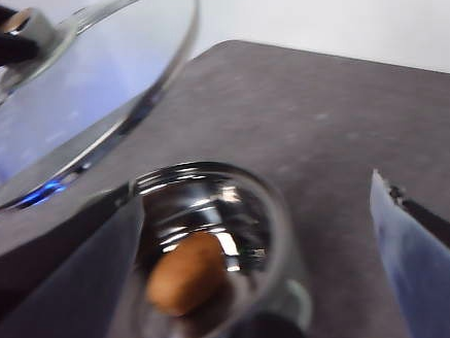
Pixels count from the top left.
Measured left/right from the fingertips, the uncovered steamer at (232, 204) sits 30 millimetres to the left.
Ignoring sideways offset, the uncovered steamer at (232, 204) is ahead of the fingertips along the approach axis by 327 millimetres.
The gripper, to aim squarely at the uncovered steamer at (232, 204), must move in the image down.
